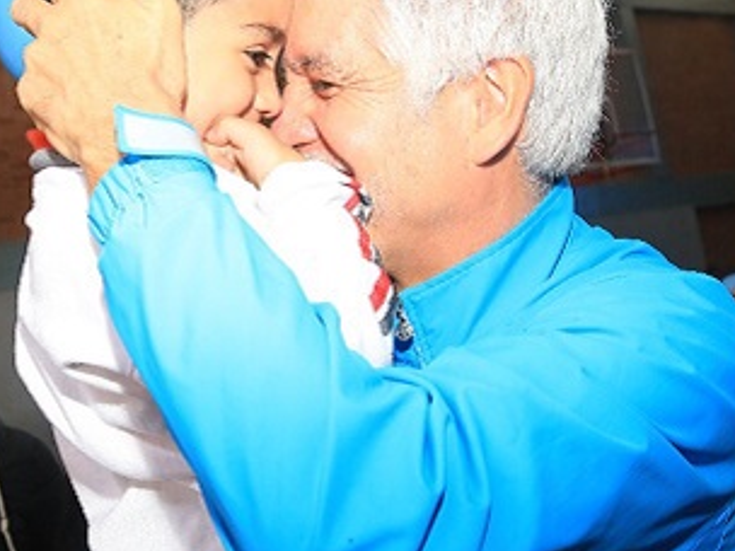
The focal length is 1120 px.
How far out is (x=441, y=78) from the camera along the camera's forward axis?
115 centimetres

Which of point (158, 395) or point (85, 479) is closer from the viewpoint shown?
point (158, 395)

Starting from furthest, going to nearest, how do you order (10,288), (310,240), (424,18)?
(10,288) > (424,18) > (310,240)

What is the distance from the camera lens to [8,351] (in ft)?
28.3

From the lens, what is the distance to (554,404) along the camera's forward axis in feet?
2.90

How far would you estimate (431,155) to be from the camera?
117 cm

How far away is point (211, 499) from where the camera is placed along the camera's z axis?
83 cm

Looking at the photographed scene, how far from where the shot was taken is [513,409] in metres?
0.87

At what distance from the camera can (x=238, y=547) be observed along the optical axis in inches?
33.0

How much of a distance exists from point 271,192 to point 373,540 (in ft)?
1.09

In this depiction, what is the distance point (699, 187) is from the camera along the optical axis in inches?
630

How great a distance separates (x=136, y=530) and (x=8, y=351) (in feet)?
26.2

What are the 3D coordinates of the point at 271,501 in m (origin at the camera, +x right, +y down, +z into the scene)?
(-0.07, 0.16, 0.80)

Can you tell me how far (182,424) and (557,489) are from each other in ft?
0.95

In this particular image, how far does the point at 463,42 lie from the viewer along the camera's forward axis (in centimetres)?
114

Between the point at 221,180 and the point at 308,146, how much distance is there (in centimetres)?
21

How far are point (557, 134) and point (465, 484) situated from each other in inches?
19.4

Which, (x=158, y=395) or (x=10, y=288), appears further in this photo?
(x=10, y=288)

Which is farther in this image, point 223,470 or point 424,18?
point 424,18

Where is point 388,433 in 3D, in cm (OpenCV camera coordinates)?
(1, 11, 82)

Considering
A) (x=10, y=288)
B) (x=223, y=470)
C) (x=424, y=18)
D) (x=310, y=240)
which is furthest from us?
(x=10, y=288)

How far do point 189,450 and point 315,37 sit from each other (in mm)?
547

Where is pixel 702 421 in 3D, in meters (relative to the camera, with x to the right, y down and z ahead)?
(0.28, 0.12, 0.99)
